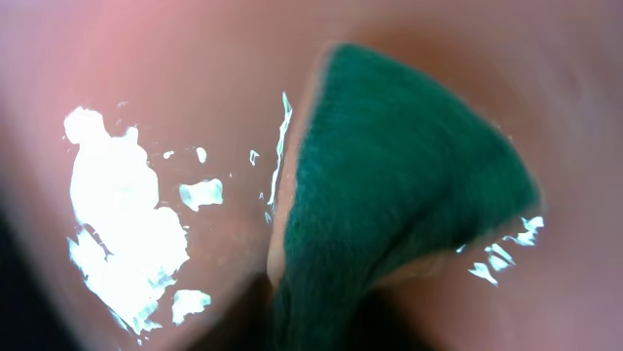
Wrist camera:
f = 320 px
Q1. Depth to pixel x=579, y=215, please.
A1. approximately 7.9 cm

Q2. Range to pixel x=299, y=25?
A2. approximately 7.7 cm

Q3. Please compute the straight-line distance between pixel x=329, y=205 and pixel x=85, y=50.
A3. approximately 7.9 cm

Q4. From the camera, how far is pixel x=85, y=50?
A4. approximately 8.4 cm

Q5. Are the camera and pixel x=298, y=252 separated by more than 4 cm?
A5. yes

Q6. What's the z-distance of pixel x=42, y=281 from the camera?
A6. approximately 10.4 cm

